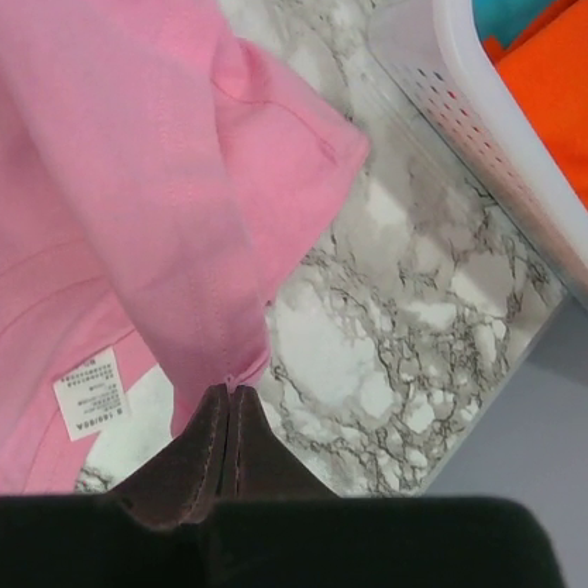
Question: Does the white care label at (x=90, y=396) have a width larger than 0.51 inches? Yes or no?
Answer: yes

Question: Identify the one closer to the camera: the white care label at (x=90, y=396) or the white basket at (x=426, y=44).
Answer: the white basket

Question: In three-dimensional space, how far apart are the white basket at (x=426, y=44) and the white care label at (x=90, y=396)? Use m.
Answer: 0.210 meters

